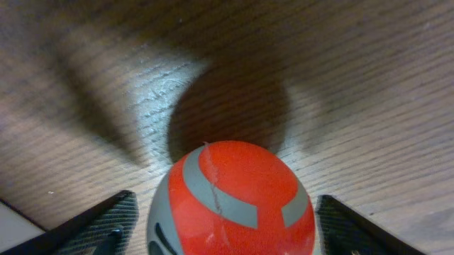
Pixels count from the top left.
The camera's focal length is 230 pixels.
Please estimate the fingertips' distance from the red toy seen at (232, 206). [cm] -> 4
